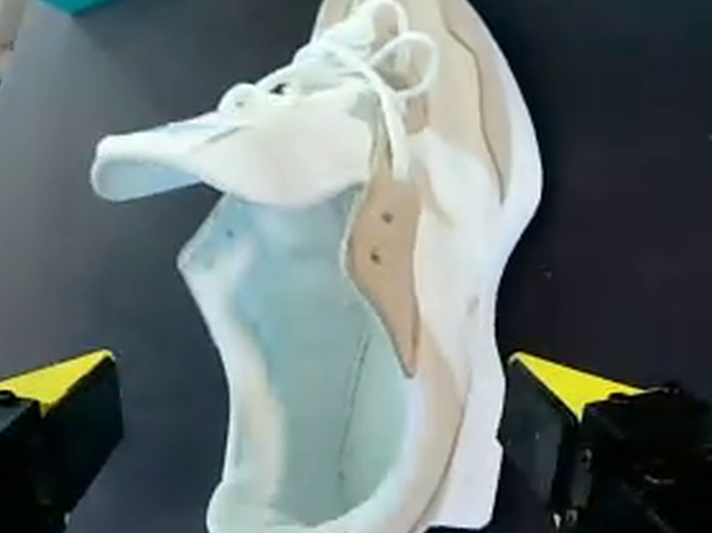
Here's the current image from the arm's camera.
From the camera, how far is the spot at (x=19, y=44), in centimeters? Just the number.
67.2

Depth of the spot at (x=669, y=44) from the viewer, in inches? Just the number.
8.1

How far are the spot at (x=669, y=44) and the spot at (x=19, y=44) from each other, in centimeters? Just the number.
86.0

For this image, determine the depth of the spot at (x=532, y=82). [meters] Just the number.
0.245

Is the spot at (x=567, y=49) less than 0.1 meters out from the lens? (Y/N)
N

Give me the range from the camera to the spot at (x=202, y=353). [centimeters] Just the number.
34.4

